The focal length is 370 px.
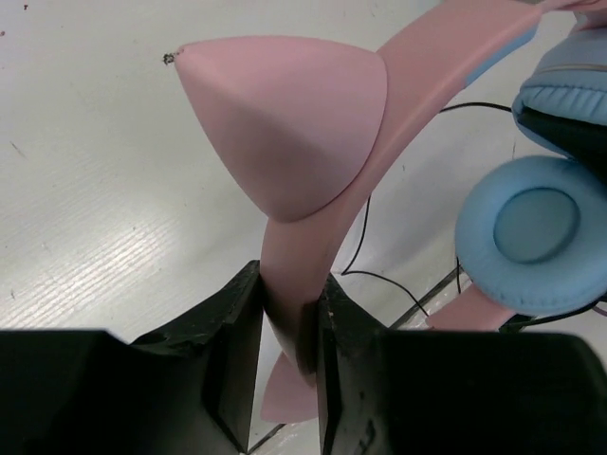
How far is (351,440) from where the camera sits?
54 millimetres

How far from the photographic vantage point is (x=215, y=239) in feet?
1.29

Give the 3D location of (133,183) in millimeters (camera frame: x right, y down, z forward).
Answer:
(-170, -47, 369)

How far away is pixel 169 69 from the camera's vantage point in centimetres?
38.2

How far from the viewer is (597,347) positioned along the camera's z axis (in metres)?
0.55

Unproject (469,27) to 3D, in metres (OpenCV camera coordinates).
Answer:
(0.044, -0.055, 0.099)

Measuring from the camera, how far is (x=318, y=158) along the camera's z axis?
0.10 m

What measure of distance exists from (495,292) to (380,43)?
1.218 ft

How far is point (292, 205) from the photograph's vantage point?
11.0cm

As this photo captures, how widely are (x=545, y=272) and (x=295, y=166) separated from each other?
0.15 meters

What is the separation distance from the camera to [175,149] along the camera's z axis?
382mm

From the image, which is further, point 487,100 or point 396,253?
point 487,100

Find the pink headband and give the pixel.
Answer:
[297, 284]

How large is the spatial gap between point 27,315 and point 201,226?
17.7 centimetres

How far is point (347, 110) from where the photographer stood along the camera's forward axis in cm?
9.6

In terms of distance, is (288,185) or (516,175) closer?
(288,185)

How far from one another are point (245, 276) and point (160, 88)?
324 millimetres

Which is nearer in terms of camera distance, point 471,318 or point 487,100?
point 471,318
